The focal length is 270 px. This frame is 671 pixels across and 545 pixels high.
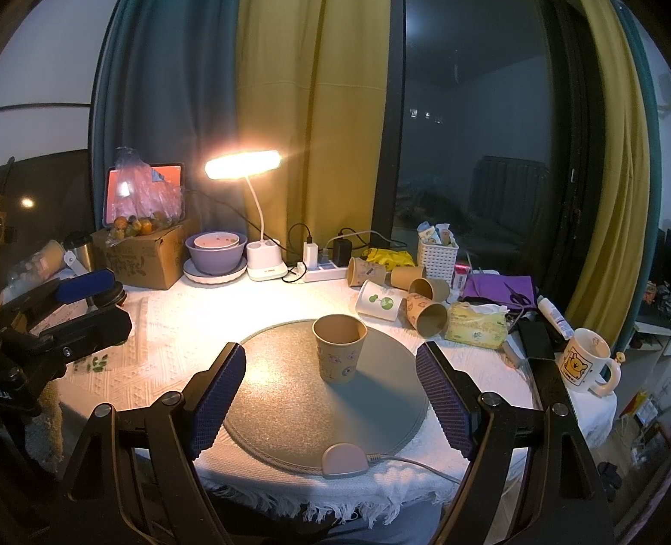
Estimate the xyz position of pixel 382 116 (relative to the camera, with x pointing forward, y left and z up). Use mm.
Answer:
(546, -115, 371)

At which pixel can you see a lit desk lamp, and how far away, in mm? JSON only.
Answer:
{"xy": [260, 232], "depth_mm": 665}

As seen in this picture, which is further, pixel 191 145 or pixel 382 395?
pixel 191 145

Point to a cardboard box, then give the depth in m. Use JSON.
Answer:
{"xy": [145, 258], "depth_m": 0.494}

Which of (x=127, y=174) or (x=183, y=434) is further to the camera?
(x=127, y=174)

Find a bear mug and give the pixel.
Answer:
(585,365)

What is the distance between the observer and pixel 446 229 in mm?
638

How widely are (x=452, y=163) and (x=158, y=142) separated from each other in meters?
0.893

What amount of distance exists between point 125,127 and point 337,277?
0.782 metres

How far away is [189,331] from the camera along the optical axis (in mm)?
425

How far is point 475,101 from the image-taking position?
26.03 inches

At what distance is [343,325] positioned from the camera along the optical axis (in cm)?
37.8

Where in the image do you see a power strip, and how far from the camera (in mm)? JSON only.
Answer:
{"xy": [321, 273], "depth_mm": 665}

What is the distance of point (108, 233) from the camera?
44.2 centimetres

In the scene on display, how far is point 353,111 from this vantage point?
54.2 centimetres

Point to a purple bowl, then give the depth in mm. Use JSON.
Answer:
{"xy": [216, 254], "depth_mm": 576}

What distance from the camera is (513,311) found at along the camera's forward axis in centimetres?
50.2

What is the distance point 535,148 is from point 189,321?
1323mm

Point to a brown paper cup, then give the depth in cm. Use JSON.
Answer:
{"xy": [340, 354], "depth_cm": 32.3}

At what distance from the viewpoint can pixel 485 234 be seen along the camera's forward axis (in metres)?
0.893

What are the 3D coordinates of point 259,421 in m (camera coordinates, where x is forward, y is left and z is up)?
(0.283, 0.095, -0.186)

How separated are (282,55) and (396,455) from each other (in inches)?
30.24

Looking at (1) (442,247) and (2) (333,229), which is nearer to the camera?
(1) (442,247)
